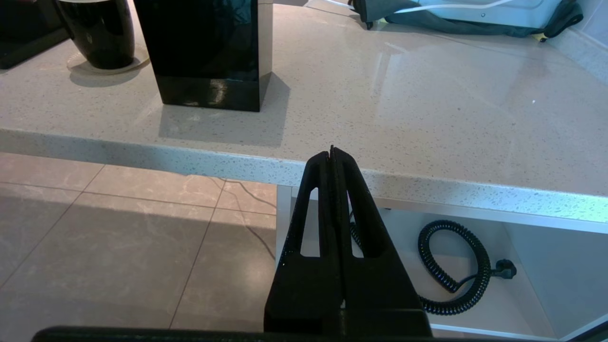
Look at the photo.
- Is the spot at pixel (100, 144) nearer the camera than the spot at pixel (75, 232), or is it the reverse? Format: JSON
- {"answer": "spot at pixel (100, 144)"}
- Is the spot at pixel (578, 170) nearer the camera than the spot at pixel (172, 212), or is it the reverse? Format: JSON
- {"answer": "spot at pixel (578, 170)"}
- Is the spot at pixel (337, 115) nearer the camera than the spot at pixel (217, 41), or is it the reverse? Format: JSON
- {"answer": "spot at pixel (217, 41)"}
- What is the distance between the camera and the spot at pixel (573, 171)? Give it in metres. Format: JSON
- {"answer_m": 0.350}
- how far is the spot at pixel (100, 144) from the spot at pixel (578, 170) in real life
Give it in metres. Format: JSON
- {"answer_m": 0.544}
